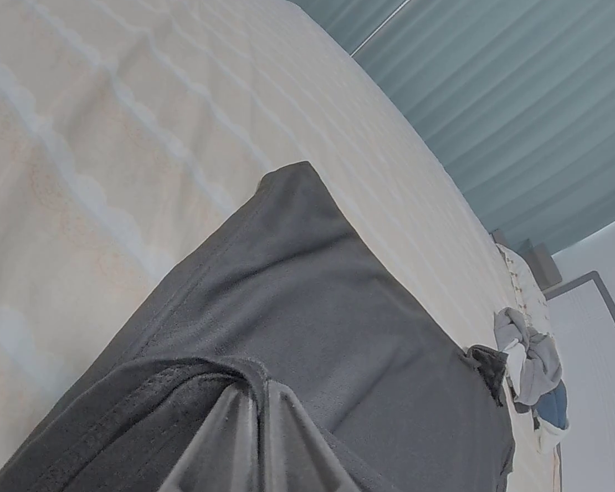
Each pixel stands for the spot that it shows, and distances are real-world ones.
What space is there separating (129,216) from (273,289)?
0.096m

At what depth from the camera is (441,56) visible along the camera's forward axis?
4.068ft

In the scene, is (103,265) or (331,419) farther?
(331,419)

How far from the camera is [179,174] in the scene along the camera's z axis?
7.02 inches

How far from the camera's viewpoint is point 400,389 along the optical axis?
0.227 m

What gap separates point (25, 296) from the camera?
0.085 m

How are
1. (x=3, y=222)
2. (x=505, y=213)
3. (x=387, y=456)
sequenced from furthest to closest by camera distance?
(x=505, y=213)
(x=387, y=456)
(x=3, y=222)

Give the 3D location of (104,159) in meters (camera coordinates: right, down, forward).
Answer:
(-0.120, -0.052, 0.141)

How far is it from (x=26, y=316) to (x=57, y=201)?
62mm

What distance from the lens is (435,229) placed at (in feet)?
1.869

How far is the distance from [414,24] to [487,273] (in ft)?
4.025

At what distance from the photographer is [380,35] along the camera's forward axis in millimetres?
1265

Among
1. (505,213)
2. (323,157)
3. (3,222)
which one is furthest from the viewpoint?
(505,213)

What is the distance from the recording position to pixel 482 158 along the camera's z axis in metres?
1.464

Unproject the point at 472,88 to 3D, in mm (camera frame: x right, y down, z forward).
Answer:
(873, -786, 1281)

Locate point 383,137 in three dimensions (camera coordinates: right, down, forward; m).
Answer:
(0.180, -0.246, 0.640)

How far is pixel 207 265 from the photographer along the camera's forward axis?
0.501 ft

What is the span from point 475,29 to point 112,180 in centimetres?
170.1

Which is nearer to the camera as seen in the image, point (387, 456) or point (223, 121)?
point (387, 456)

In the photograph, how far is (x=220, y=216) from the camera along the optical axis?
0.621 feet

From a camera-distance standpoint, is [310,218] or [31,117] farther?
[310,218]

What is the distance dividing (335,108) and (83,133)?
44.0 centimetres

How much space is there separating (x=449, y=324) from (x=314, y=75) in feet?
1.651
